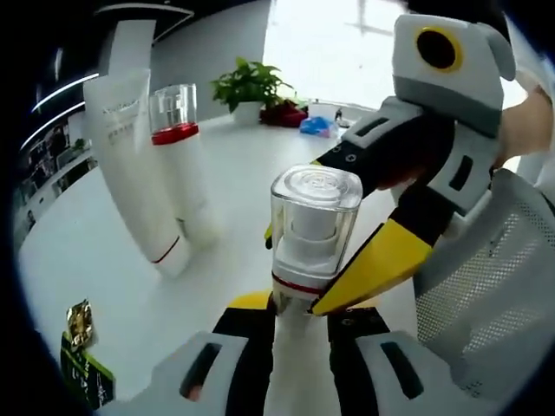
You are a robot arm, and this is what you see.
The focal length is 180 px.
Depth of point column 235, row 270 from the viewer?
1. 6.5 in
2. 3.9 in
1
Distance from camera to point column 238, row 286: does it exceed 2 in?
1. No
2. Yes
2
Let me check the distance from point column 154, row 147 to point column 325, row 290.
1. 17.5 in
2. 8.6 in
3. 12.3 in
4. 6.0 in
4
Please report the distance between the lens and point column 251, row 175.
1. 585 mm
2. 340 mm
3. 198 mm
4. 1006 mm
2
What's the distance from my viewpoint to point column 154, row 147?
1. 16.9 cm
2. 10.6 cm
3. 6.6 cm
2
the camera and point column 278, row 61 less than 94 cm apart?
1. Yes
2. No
2
